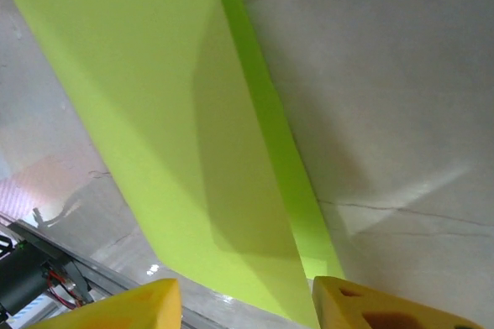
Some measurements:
Measured sideways from the fingers, the position of the paper at (x=138, y=44) is 0.029 meters to the left.
The gripper's remaining advance to be level with the paper at (x=138, y=44) is 0.027 meters.
In the wrist camera image, the vertical offset of the paper at (x=138, y=44) from the gripper's pointing line is 0.064 meters up.
